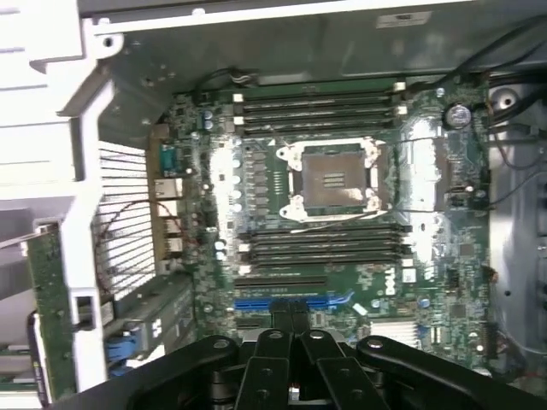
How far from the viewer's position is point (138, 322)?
23.1 cm

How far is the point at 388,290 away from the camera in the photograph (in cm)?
32.0

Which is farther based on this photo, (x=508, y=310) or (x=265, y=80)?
(x=508, y=310)

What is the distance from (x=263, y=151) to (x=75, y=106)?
16.6 cm

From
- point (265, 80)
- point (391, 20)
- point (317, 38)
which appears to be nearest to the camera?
point (391, 20)

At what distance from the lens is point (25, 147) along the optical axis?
0.335m

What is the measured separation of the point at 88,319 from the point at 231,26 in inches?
7.35

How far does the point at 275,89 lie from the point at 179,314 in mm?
221

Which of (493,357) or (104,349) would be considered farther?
(493,357)

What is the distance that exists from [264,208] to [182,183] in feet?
0.260

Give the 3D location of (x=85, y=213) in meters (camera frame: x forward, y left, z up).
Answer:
(0.186, 0.104, -0.003)

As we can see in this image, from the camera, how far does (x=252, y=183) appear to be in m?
0.320

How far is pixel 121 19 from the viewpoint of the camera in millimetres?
173

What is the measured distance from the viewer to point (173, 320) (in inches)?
11.00

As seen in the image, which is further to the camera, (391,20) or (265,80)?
(265,80)

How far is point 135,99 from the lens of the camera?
0.737ft

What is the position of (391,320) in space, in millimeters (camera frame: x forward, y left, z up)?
(323, -114, -108)

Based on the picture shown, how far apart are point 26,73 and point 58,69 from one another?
20.3 centimetres

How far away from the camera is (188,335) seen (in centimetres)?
31.7

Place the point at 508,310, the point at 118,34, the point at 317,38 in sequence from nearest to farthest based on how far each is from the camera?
the point at 118,34, the point at 317,38, the point at 508,310

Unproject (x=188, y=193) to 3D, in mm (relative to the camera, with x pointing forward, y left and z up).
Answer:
(323, 81, 15)

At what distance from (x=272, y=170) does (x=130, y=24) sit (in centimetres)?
17.3

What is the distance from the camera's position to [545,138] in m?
0.309
